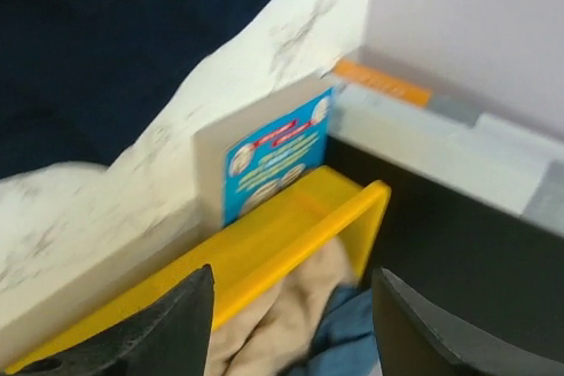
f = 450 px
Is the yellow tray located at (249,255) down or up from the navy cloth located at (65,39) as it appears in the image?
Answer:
Down
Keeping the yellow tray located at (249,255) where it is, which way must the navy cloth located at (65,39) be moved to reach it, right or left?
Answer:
Right
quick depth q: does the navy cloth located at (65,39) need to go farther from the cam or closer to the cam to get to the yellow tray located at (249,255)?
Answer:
Farther
